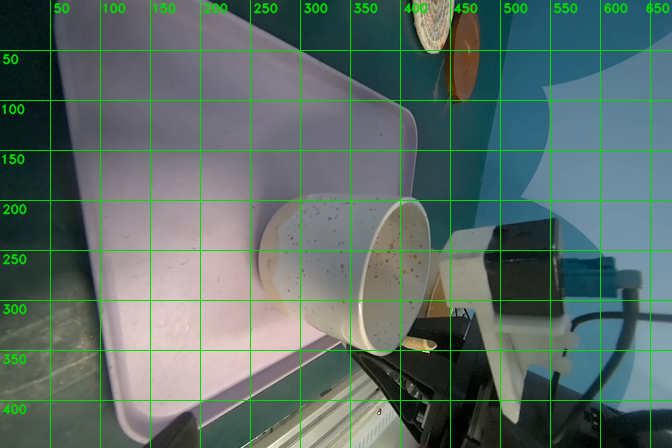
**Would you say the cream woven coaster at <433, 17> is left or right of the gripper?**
right

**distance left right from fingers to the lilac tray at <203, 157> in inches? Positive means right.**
-2.9

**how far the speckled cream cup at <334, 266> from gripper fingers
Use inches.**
3.0

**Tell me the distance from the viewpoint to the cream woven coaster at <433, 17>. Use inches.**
12.3

